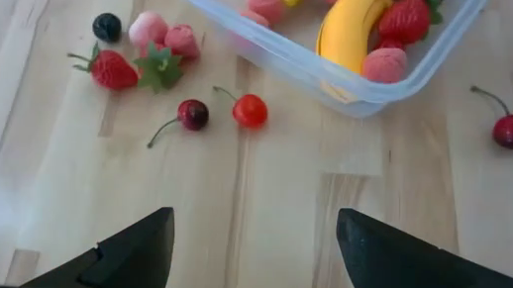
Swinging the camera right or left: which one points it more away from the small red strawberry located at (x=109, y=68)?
right
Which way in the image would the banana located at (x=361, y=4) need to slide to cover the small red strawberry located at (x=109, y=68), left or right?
left
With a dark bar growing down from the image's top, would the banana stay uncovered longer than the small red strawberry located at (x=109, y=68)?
no
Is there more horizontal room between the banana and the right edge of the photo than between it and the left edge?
no
